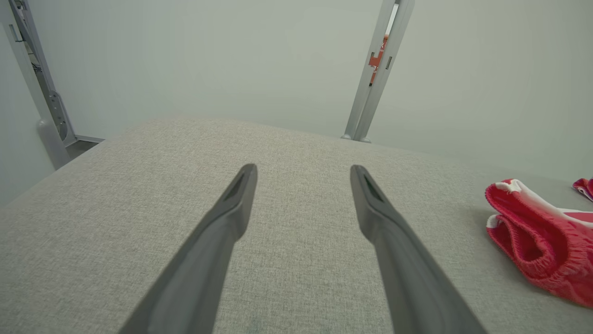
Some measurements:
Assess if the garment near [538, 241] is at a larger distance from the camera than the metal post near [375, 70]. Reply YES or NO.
NO.
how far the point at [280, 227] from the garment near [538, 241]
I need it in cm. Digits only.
25
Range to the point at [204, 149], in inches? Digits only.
13
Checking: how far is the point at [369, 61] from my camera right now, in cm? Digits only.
64
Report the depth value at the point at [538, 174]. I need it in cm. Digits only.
81
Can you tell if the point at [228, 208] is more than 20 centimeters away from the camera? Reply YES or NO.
NO.
